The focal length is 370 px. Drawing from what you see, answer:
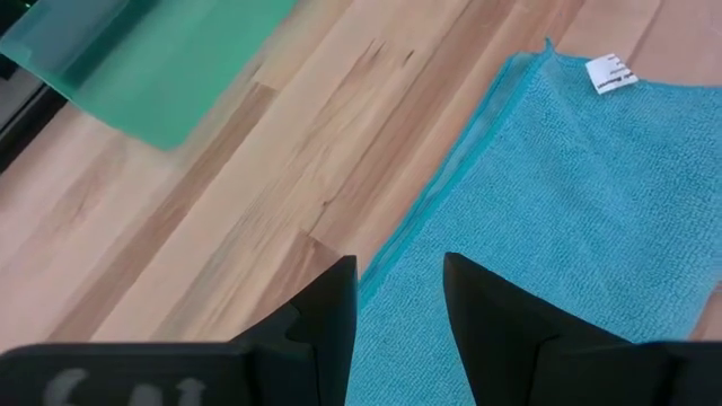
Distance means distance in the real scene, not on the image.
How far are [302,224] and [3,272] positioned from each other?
270mm

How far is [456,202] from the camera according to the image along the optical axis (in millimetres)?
225

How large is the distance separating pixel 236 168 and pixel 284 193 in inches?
1.99

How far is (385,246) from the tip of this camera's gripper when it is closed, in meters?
0.119

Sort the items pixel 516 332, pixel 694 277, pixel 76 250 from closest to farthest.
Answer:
pixel 516 332 → pixel 694 277 → pixel 76 250

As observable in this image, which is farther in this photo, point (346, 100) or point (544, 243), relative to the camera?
point (346, 100)

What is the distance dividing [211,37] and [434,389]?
0.350 metres

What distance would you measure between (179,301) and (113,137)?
18.4 cm

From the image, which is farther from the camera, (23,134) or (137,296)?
(23,134)

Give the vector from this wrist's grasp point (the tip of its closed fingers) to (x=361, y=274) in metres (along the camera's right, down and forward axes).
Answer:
(-0.012, 0.023, 0.117)

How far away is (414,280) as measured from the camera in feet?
0.705

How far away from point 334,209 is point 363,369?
0.102 m

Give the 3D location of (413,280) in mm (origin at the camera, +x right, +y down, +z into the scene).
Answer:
(29, 43, 215)

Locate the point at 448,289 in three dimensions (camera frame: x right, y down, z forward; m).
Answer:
(0.023, 0.023, 0.100)

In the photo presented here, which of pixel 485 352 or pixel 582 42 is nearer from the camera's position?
pixel 485 352

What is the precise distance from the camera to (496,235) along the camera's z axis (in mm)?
212

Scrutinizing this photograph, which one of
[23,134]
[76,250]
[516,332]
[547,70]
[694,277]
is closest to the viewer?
[516,332]

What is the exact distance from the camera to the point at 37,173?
0.341 meters

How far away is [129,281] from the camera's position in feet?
0.883

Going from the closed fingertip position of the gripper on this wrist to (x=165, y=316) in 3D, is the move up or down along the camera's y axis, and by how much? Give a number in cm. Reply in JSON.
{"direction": "down", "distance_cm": 5.6}

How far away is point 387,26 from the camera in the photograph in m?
0.298

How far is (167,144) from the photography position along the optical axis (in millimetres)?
304

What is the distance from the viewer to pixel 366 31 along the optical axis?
0.990ft

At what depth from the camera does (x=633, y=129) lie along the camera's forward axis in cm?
21.5

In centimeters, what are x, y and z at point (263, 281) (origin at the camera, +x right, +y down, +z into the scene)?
(-6.7, 4.9, 24.2)

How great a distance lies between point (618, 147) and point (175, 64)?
1.210 feet

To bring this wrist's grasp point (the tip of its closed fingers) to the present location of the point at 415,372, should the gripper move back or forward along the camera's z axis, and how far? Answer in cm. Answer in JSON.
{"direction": "forward", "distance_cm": 8.7}
